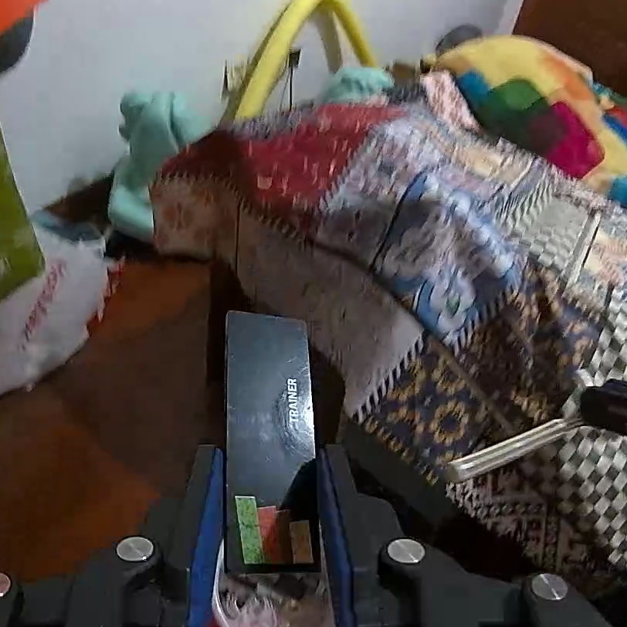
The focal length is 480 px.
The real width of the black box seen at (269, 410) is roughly 2.3 cm.
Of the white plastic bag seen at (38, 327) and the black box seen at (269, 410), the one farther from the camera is the white plastic bag.
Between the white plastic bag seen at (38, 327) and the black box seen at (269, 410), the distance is 73.6 cm.
